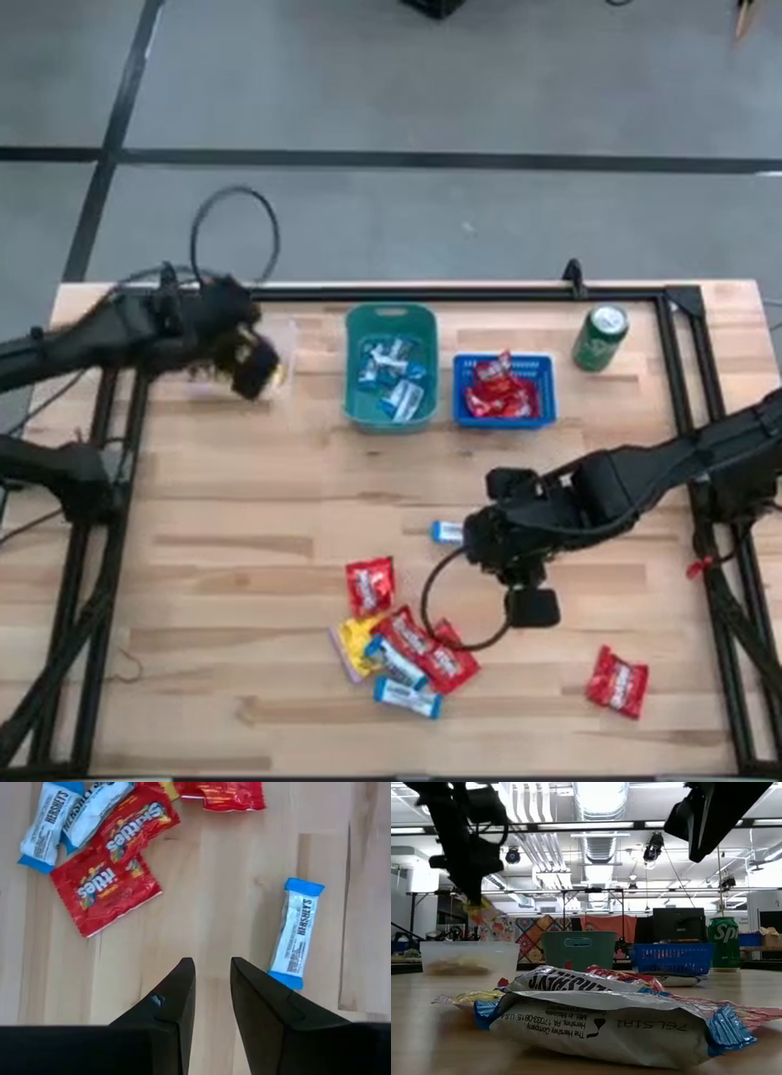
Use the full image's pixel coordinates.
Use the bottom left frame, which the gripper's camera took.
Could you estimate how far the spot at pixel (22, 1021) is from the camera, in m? Around 0.246 metres.
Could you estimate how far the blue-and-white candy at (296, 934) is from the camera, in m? Around 0.224 metres.
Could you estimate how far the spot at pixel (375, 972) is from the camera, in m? Around 0.231 metres.
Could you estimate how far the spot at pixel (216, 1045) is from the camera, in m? Around 0.236 metres.
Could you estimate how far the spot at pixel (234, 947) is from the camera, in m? Around 0.238 metres.
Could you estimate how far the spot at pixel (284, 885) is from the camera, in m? Around 0.227 metres.
